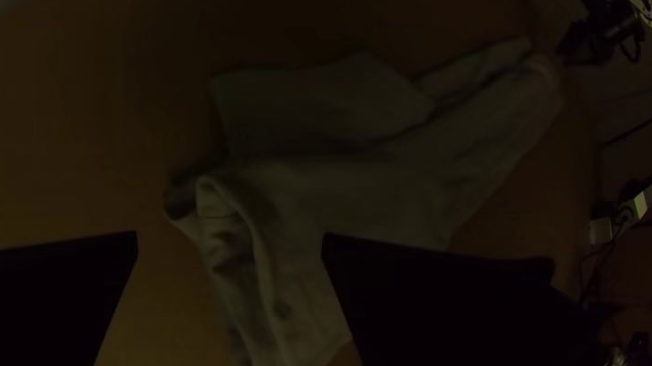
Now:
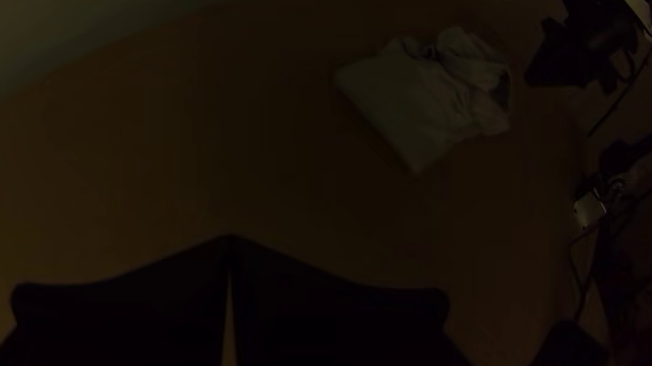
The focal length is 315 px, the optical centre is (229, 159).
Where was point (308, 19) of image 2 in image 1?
out of view
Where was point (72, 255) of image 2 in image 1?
[161, 224]
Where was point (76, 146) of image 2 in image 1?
[153, 68]
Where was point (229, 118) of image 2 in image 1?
[349, 61]
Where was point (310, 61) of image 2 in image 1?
[415, 13]
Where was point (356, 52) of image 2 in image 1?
[452, 16]
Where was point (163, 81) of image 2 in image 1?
out of view
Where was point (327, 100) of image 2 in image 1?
[436, 62]
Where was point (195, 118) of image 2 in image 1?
[311, 53]
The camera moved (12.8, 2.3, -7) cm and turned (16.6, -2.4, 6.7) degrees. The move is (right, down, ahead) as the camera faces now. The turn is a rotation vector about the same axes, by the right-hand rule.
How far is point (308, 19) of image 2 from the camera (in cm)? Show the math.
In image 1: out of view, so can't triangulate
Estimated depth ≈ 52.0 cm
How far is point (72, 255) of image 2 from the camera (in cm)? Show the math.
In image 1: (161, 224)
Lens distortion: too large to triangulate
Estimated depth ≈ 28.2 cm
